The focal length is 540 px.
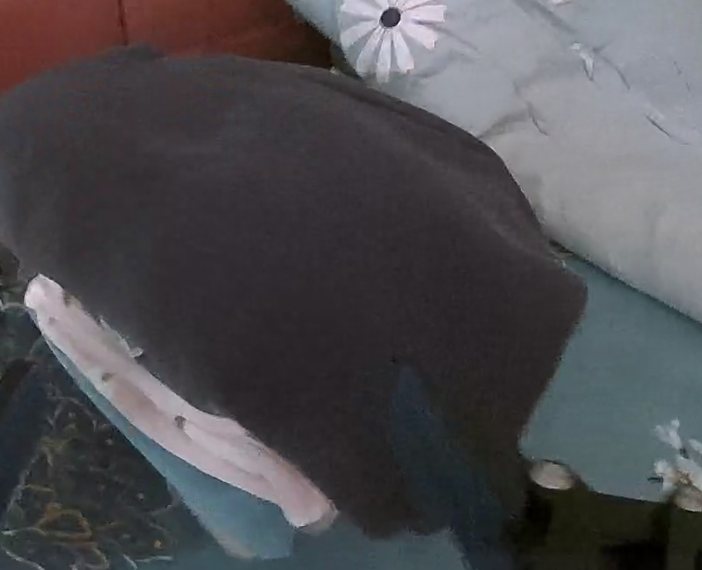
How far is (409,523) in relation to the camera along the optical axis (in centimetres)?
19.2

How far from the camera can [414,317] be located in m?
0.191

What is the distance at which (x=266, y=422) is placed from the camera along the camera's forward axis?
0.196 meters

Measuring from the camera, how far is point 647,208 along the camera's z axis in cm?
55.1

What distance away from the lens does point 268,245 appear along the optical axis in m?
0.207

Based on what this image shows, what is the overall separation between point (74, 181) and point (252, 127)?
0.097 meters

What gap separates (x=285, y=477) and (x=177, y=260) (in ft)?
0.448

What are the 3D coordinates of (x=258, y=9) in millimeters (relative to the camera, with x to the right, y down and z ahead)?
(-125, -411, 723)

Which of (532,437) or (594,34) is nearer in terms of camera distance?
(532,437)

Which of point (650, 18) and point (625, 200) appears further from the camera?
point (650, 18)

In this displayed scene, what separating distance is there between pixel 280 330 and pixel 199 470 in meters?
0.172

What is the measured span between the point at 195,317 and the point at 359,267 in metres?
0.067

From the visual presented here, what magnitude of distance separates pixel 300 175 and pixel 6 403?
16.3cm

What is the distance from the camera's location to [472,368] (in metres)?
0.188

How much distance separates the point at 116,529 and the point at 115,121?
27.3 centimetres

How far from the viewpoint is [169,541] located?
32.3 cm

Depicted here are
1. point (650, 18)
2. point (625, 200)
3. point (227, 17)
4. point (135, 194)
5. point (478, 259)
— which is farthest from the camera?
point (650, 18)

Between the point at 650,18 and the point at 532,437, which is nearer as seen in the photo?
the point at 532,437

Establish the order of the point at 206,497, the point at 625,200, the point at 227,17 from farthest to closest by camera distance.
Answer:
the point at 227,17 → the point at 625,200 → the point at 206,497

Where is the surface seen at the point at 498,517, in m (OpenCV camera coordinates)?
(0.025, 0.037, 0.079)

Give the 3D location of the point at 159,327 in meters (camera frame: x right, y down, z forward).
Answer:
(-0.078, 0.019, 0.211)

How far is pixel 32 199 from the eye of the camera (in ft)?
0.832

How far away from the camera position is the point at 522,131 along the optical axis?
0.636 m
